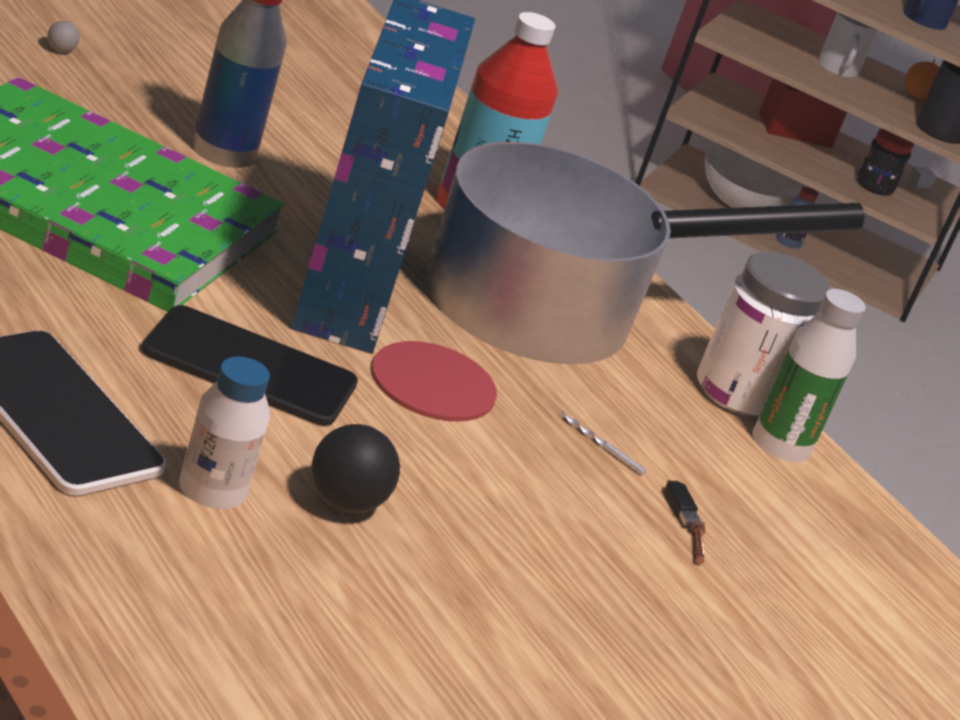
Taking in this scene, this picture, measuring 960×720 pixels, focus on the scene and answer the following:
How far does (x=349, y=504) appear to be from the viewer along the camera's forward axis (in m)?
1.30

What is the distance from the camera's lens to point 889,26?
3.28m

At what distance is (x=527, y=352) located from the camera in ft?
5.09

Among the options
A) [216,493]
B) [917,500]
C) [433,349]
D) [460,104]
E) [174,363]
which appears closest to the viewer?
[216,493]

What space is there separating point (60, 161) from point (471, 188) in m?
0.32

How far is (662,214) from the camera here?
1601 mm

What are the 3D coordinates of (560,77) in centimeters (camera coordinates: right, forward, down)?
(15.1, 388.8, -52.9)

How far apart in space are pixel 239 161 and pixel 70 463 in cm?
45.2

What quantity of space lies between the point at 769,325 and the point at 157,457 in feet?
1.57

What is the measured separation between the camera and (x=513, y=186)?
165.4cm

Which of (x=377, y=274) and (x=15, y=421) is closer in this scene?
(x=15, y=421)

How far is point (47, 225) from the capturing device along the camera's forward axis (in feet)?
4.83

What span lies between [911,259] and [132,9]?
2.08 meters

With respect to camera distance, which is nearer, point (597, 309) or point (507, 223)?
point (597, 309)

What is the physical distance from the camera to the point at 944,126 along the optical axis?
332.9 cm

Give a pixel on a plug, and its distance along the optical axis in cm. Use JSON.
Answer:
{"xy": [681, 502], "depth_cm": 143.3}

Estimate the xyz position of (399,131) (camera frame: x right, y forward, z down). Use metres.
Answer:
(-0.054, 1.403, -0.154)

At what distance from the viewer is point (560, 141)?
3.65 metres
